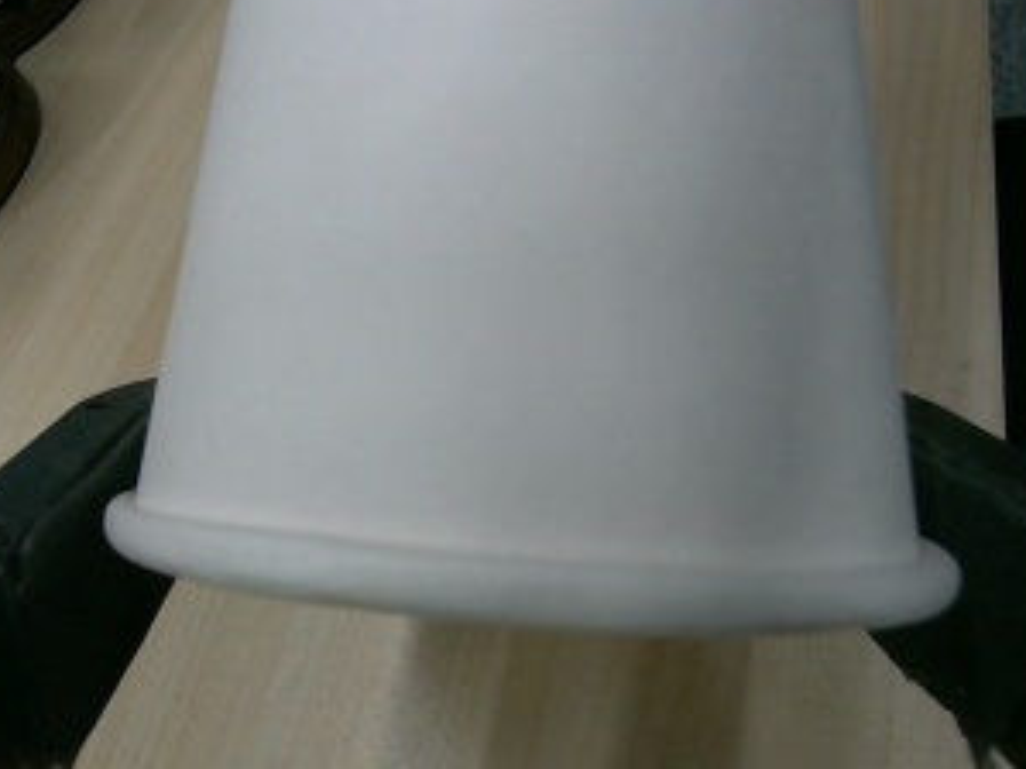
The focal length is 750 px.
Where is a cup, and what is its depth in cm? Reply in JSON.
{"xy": [530, 307], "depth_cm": 5.4}
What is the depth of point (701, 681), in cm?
11.7
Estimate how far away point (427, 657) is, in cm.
13.1
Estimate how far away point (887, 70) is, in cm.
16.2
